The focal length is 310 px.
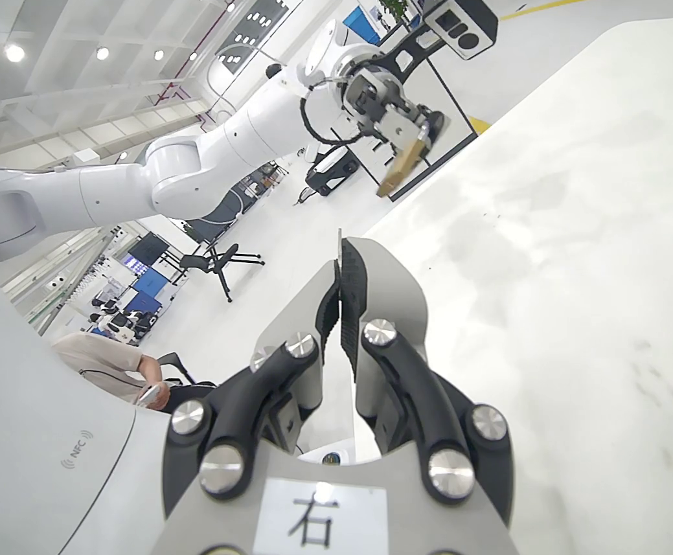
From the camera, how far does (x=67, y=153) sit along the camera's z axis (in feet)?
13.37

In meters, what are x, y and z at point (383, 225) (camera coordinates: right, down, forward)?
(0.089, -0.100, 0.584)

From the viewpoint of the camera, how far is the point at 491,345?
0.901 feet

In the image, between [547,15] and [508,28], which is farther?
[508,28]

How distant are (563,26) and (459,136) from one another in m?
1.35

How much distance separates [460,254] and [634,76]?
292mm

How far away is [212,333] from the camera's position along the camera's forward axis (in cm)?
307.7

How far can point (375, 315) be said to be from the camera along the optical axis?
0.322 feet

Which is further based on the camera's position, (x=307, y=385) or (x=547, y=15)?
(x=547, y=15)

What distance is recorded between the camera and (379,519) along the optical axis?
55 millimetres

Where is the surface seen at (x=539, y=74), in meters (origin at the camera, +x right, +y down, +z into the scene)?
(1.421, -1.417, 2.076)

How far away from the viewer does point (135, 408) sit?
384 mm

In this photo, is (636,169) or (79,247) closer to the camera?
(636,169)

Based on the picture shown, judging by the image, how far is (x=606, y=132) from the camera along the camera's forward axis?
0.32 metres

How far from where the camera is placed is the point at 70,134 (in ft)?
13.87

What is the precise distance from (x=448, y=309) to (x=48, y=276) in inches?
224.74

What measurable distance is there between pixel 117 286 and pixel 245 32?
473.5 cm

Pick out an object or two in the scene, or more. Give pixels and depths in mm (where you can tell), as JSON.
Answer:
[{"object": "padlock", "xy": [401, 160], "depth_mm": 235}, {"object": "key", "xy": [340, 249]}]
